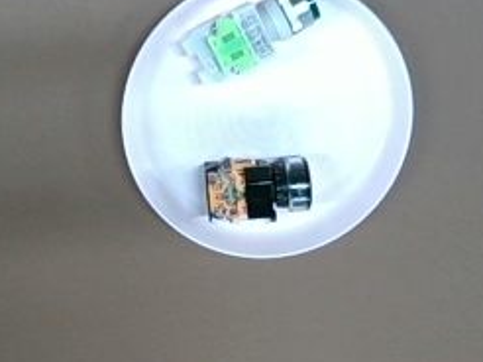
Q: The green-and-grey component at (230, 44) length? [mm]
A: 78
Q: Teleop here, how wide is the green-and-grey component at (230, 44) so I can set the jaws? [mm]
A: 34
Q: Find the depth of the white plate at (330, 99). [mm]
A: 492
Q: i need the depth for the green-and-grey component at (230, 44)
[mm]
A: 453
